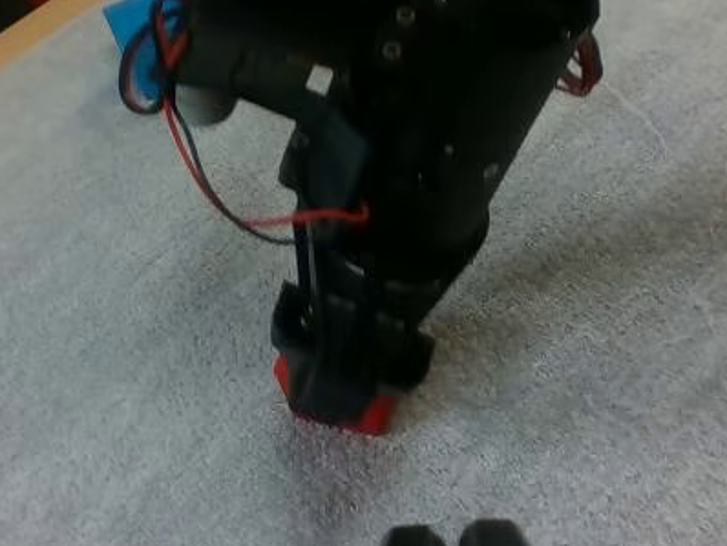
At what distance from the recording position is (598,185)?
51.2 cm

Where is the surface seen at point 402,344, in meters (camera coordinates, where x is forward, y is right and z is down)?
(0.372, 0.013, 0.024)

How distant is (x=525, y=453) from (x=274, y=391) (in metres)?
0.111

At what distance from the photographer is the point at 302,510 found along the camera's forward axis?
1.429 feet

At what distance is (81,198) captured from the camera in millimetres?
571

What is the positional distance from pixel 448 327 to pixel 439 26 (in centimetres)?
21.7

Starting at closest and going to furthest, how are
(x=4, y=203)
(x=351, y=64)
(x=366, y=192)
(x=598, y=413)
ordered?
1. (x=351, y=64)
2. (x=366, y=192)
3. (x=598, y=413)
4. (x=4, y=203)

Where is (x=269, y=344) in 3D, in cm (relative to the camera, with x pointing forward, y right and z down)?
(48.9, -4.1, 3.1)

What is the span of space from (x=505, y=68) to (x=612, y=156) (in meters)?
0.248

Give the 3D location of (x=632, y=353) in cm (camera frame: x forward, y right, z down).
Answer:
(45.2, 11.0, 3.3)

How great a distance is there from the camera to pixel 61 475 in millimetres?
467

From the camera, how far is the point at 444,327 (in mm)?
478

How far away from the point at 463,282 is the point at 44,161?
24.4 cm

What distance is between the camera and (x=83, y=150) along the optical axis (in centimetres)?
59.4

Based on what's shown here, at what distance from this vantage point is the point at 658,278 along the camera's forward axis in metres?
0.473

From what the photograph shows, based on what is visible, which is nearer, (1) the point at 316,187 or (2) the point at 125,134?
(1) the point at 316,187

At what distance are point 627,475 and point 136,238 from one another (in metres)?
0.263

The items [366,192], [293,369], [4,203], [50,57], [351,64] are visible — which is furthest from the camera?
[50,57]

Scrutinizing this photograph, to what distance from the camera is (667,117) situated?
0.531 meters

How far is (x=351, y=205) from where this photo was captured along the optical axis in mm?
326

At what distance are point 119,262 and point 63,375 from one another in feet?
0.212

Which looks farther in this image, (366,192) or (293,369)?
(293,369)

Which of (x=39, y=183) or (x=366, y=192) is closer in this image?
(x=366, y=192)
